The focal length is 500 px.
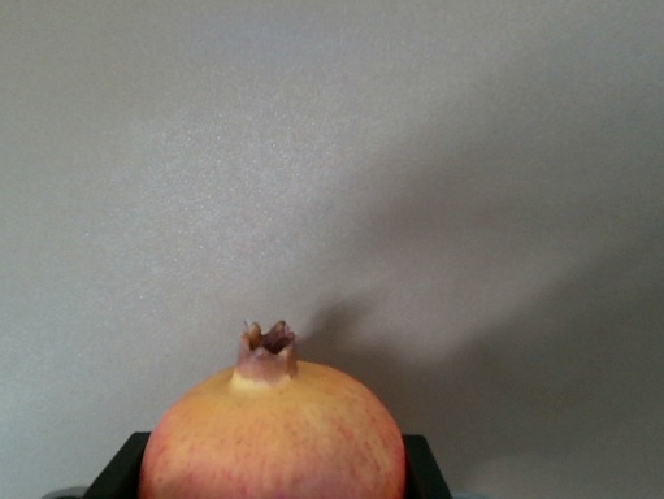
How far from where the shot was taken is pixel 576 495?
0.514ft

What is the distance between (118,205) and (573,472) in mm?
174

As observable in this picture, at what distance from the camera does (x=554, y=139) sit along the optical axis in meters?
0.150

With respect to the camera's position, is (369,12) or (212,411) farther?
(369,12)

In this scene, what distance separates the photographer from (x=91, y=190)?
17.5 cm

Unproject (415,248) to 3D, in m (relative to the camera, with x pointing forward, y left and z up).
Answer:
(0.159, -0.026, 0.000)

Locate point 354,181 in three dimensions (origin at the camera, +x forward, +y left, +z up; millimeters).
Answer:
(160, -7, 21)

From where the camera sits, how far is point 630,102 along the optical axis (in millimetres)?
146

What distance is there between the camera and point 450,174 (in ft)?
0.510

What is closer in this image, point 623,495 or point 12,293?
point 623,495

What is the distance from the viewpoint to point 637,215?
5.81 inches

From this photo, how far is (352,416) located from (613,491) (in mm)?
95

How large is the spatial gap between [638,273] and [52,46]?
20.3cm

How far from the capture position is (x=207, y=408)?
12.1cm

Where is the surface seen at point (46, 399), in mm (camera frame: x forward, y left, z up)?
(186, 110, -58)

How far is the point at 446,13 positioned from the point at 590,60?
4.3 centimetres

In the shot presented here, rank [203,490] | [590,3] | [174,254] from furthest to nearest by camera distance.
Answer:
[174,254]
[590,3]
[203,490]

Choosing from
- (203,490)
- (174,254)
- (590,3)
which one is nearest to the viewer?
(203,490)

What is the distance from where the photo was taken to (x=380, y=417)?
130 mm

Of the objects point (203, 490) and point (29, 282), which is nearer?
point (203, 490)

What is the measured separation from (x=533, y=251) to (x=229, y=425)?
0.332ft

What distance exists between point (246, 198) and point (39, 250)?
0.082 metres

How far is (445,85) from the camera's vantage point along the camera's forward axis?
15.3cm
